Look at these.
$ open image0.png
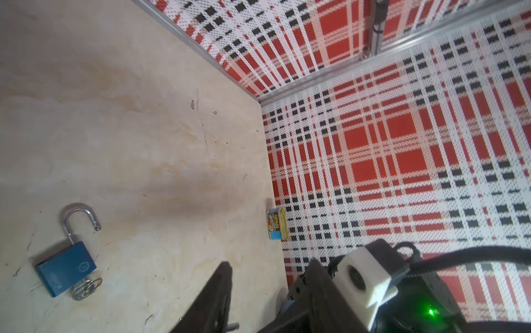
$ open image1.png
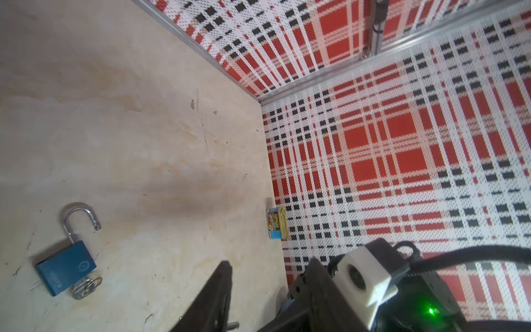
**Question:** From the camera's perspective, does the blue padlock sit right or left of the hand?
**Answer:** left

